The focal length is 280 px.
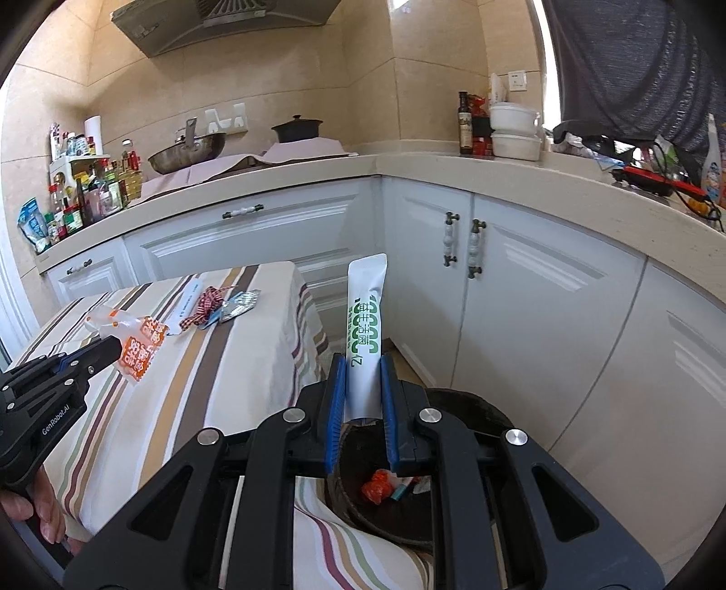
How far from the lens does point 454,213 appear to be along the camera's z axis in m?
0.539

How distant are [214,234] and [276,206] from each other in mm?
196

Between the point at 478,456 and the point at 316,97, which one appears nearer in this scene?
the point at 478,456

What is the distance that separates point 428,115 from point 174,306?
94.7 cm

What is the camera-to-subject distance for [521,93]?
718 mm

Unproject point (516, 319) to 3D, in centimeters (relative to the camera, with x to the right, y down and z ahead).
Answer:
(27.6, 4.8, 45.2)

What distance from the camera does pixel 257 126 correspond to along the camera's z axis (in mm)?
1036

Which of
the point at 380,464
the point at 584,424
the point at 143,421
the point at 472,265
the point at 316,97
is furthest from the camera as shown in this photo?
the point at 316,97

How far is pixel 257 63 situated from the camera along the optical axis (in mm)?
885

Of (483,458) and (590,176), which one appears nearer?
(483,458)

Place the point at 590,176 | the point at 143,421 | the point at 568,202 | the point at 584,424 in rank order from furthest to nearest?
the point at 590,176
the point at 584,424
the point at 568,202
the point at 143,421

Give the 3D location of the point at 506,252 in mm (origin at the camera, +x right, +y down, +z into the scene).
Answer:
(248, -72, 440)

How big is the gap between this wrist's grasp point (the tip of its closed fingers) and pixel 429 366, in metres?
0.754

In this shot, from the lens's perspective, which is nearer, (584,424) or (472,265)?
(584,424)

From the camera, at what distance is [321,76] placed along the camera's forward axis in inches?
40.36

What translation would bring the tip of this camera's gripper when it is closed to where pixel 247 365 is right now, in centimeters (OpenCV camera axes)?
(-12.6, 4.1, 14.8)

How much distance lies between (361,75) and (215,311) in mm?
1122

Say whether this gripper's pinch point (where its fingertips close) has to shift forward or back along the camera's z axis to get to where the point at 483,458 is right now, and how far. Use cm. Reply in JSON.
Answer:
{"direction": "back", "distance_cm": 6.8}

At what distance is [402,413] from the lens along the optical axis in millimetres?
80

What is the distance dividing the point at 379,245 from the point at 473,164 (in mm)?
518

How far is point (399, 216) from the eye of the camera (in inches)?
30.50

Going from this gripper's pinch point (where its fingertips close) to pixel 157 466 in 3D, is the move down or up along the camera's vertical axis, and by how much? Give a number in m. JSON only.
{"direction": "down", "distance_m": 0.113}

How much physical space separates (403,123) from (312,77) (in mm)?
614

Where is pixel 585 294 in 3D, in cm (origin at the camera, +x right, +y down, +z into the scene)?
(31.2, 0.2, 30.4)

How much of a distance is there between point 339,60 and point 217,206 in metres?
0.995

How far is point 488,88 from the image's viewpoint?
2.732 feet

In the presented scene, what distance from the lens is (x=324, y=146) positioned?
84.0 cm
